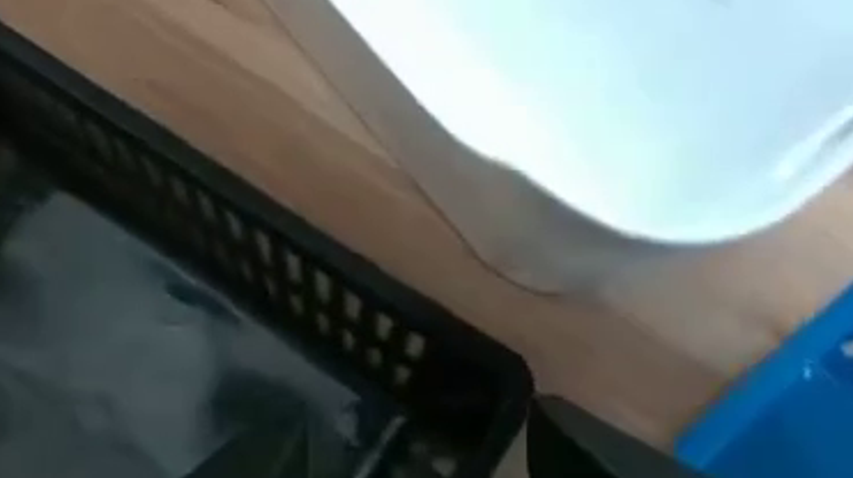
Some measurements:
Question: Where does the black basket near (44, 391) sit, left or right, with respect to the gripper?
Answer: Left

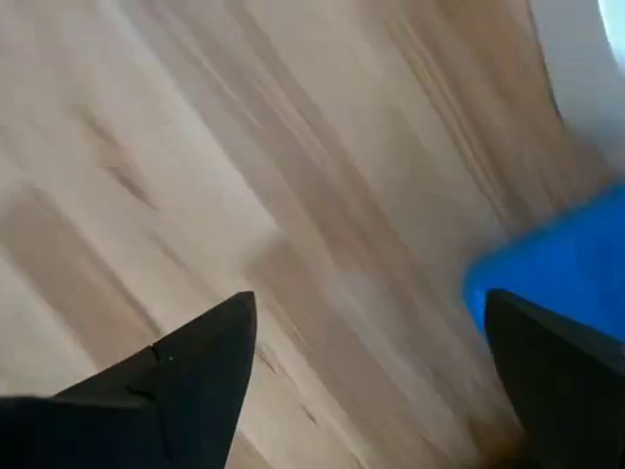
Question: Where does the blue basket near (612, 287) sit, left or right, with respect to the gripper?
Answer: Right

